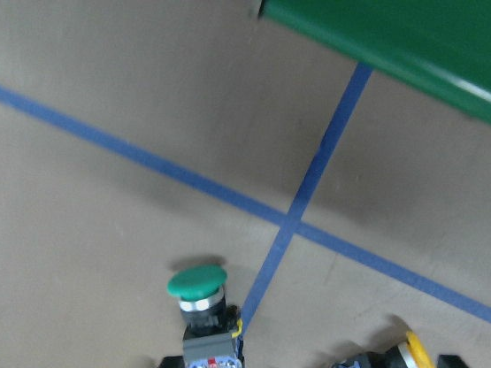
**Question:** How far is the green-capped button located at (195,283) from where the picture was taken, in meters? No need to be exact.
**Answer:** 0.27 meters

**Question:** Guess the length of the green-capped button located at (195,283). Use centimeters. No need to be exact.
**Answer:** 4 centimeters

